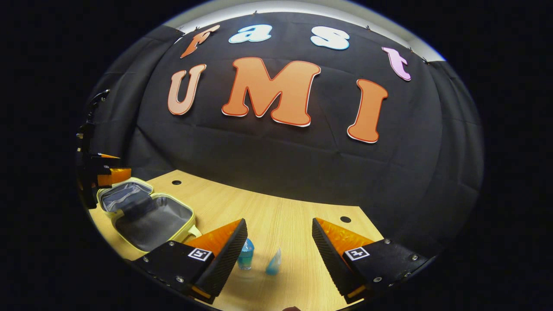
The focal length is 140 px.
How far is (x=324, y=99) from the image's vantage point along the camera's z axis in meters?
0.452

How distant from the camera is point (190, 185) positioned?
0.588 m

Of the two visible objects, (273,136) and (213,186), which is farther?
(213,186)

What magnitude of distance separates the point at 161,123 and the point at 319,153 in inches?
34.14

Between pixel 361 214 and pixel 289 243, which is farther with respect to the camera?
pixel 361 214

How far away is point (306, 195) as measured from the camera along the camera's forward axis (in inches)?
24.45

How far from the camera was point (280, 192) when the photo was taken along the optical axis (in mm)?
637

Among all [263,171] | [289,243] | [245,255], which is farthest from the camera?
[263,171]

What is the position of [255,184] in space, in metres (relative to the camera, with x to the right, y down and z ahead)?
(-0.101, 0.136, 0.637)

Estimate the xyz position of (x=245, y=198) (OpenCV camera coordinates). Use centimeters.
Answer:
(-14.4, 20.1, 59.3)

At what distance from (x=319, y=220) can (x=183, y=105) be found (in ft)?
2.431

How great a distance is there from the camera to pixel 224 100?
1.634ft

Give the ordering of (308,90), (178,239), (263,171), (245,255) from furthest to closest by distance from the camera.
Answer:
(263,171) → (308,90) → (178,239) → (245,255)

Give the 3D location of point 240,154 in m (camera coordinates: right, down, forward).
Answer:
(-0.155, -0.021, 0.578)

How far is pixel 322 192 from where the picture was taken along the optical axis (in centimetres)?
60.2

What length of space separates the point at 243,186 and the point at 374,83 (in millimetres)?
814

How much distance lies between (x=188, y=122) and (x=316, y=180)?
67.3cm

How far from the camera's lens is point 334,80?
42.0 cm

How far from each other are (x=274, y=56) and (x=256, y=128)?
0.366 m

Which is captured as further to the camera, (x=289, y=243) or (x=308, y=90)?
(x=308, y=90)

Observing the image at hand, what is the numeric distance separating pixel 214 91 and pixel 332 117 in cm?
50.2

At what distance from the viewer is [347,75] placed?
0.403m

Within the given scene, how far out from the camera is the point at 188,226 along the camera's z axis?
0.284m
